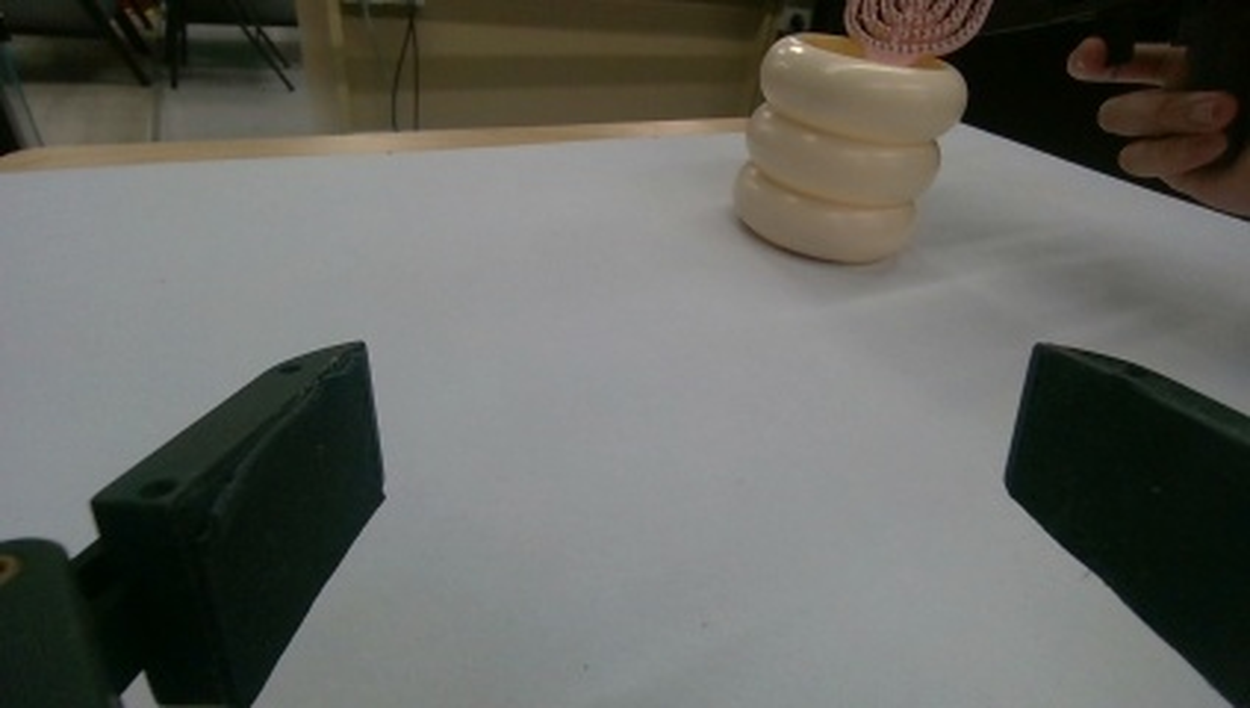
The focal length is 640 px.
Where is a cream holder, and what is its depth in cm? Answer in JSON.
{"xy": [853, 119], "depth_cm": 30.0}
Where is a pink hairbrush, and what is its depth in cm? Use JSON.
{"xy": [903, 30], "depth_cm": 30.4}
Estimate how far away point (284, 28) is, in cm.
308.6
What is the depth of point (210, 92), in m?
2.62
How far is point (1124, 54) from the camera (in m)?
0.35
